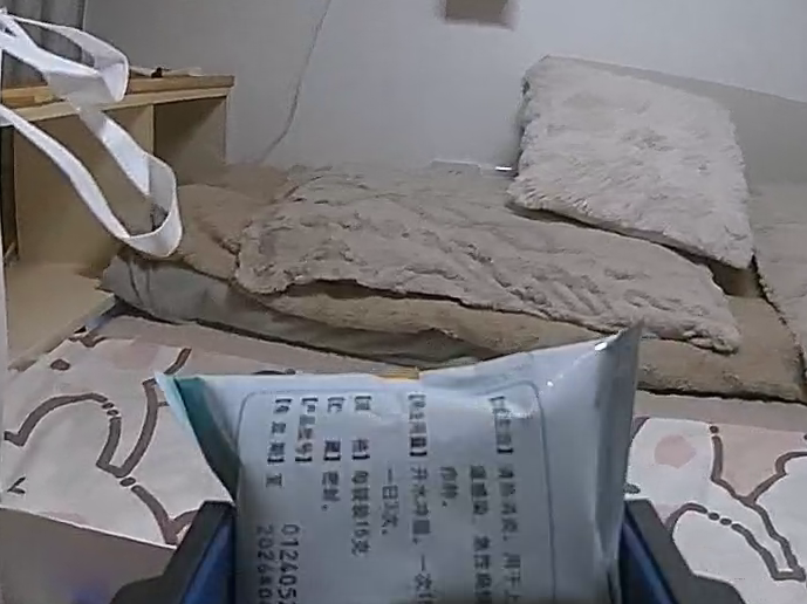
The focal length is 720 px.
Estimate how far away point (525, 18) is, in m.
1.181
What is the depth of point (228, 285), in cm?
89.1
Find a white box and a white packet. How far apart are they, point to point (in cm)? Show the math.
White box: pixel (13, 567), depth ≈ 34.1 cm
White packet: pixel (429, 535), depth ≈ 10.3 cm
Offset in the image plane ≈ 24.9 cm
Depth offset = 34.1 − 10.3 = 23.8 cm
Straight-line distance = √(offset in the image plane² + depth offset²) = √(24.9² + 23.8²) = 34.4 cm
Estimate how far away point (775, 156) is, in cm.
121.8
